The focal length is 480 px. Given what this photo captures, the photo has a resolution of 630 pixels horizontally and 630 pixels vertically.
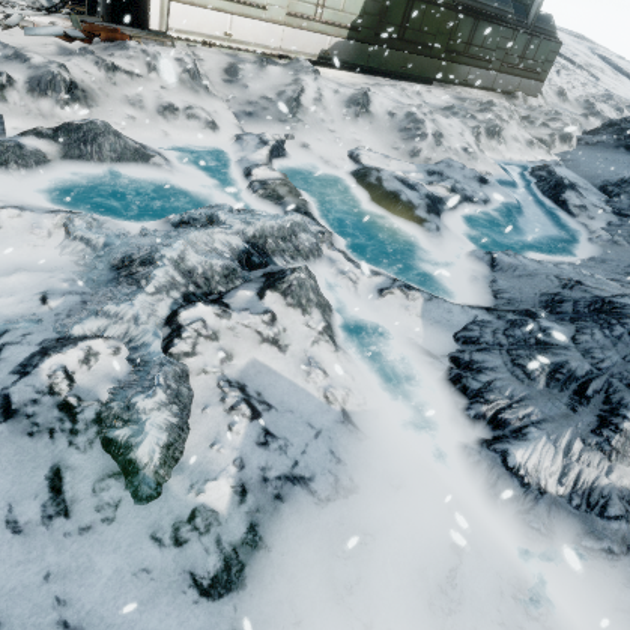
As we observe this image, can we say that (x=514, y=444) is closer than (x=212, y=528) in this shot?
No

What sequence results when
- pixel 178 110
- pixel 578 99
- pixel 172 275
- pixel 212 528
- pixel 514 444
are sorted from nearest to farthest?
pixel 212 528 → pixel 514 444 → pixel 172 275 → pixel 178 110 → pixel 578 99

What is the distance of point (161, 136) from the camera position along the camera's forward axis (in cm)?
989

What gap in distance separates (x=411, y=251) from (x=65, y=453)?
661cm

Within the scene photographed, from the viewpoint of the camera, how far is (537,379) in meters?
5.58

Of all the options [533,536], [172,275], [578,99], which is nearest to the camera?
[533,536]

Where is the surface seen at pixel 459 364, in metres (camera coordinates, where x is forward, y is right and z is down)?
(6.00, 1.81, 0.59)

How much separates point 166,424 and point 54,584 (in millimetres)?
1254

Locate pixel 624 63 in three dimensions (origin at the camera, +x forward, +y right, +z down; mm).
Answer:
(51082, 35124, -28522)

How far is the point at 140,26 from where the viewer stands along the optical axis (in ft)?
43.0

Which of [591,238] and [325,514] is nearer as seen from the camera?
[325,514]

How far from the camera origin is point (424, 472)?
4.81m

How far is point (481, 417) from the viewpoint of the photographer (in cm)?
537

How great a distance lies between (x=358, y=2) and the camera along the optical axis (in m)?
15.4

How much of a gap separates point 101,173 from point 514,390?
7326 millimetres

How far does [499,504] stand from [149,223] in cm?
587

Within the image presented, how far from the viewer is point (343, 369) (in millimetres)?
5525

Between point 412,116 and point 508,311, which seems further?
point 412,116

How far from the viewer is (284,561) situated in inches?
148

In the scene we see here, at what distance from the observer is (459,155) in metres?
13.6

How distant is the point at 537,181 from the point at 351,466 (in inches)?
499

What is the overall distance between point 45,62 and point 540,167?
45.8ft

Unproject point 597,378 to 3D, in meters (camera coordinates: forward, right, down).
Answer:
(5.41, 3.22, 0.70)
